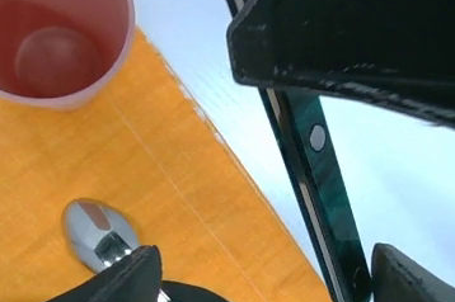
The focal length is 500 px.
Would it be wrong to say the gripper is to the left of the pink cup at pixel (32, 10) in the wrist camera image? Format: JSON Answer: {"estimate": "yes"}
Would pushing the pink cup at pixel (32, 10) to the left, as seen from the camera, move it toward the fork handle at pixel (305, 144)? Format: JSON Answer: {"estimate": "no"}
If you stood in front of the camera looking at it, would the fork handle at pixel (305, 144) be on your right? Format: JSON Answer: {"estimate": "no"}
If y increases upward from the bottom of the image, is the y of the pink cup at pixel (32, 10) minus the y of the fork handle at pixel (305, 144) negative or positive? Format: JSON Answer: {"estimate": "positive"}
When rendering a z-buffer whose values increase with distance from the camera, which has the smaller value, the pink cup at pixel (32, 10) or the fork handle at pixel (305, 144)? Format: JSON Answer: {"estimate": "the fork handle"}
